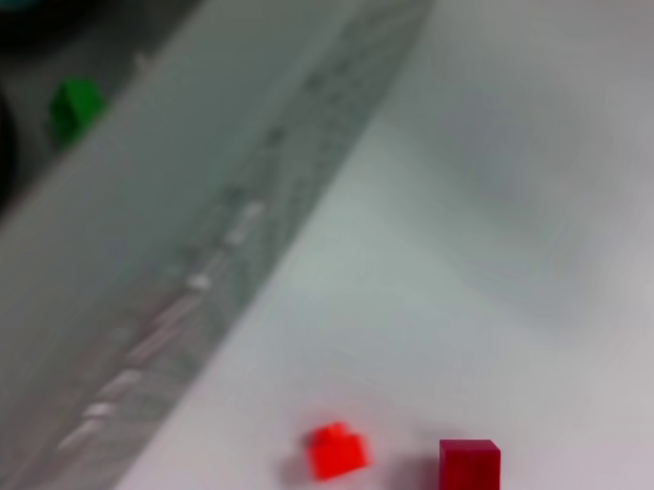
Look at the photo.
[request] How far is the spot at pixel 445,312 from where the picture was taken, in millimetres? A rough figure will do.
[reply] 211mm.
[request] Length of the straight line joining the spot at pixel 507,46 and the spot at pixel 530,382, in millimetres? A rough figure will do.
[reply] 118mm.
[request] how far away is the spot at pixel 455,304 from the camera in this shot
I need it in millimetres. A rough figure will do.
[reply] 212mm.
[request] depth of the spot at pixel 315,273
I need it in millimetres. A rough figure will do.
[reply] 210mm.
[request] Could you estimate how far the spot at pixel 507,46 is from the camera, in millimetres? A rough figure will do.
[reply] 233mm.
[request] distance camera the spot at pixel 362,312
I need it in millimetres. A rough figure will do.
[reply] 209mm.
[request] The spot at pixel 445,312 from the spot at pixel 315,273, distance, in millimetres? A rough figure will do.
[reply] 44mm.
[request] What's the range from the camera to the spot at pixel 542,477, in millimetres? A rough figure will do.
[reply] 203mm.
